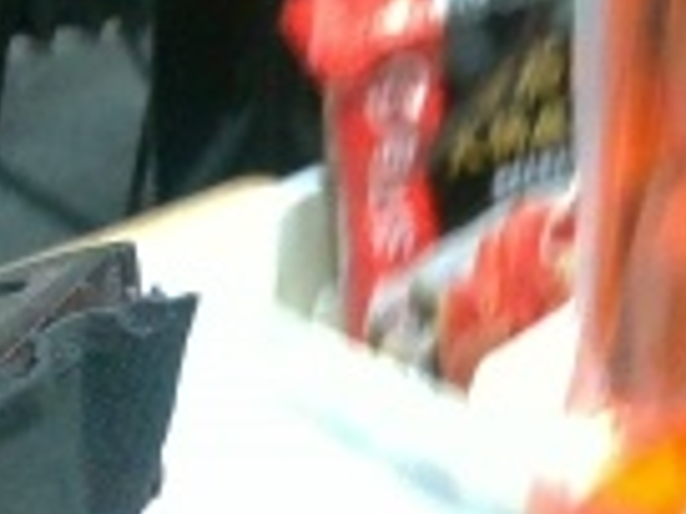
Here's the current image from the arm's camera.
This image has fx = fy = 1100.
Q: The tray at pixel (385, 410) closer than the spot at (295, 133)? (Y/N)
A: Y.
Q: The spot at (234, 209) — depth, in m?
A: I'd say 0.682 meters.
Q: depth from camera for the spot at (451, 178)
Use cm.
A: 44.9 centimeters, roughly.
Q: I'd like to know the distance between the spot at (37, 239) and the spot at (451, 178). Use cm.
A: About 160.4 centimeters.
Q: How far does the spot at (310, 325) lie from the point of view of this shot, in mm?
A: Depth: 489 millimeters.
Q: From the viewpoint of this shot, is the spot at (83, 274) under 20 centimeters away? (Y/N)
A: Y.
